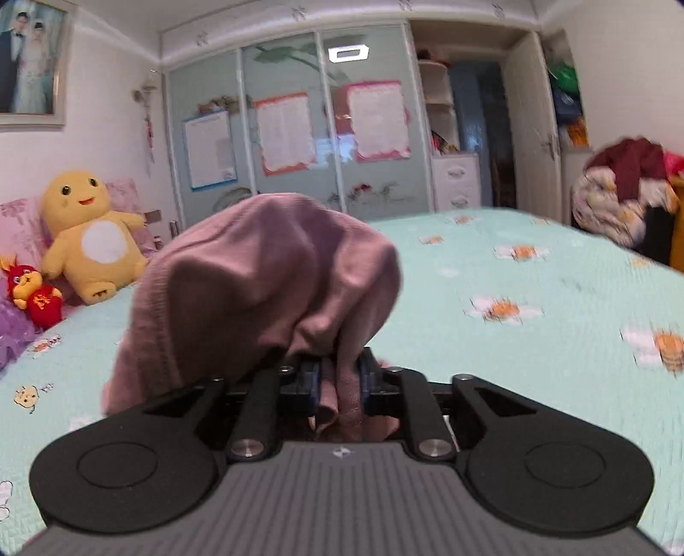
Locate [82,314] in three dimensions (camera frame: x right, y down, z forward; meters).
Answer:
(-0.940, 0.122, 0.854)

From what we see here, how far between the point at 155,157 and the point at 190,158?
313mm

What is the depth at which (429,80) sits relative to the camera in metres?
2.35

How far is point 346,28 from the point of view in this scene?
76.45 inches

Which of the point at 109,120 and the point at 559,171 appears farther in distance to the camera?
the point at 559,171

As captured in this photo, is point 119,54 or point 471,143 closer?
point 119,54

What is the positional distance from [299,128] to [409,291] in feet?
6.58

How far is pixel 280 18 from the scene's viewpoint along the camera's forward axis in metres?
1.89

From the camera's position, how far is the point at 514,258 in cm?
78.3

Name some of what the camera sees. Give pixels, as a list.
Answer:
- pink garment (265, 278)

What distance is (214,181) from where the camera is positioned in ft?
7.73

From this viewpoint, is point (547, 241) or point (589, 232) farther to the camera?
point (589, 232)

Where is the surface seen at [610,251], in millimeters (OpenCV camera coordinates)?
(777, -83, 691)

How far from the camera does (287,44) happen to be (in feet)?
6.57

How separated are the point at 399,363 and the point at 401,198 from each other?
2105 mm

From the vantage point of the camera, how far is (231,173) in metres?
2.34

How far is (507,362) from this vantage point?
0.39 m

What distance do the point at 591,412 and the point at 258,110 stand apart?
8.550 ft
